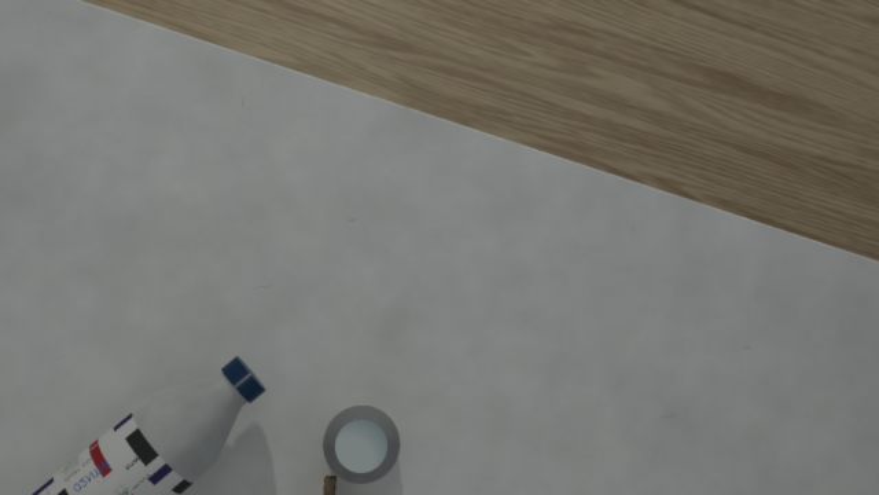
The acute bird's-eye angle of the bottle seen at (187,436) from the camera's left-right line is 41°.
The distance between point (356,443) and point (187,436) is 4.5 in.
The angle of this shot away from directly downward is 11°.
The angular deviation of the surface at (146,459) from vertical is 84°.
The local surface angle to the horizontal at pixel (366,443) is 0°.
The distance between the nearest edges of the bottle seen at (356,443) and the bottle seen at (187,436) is 1.9 in.
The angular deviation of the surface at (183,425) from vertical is 65°.
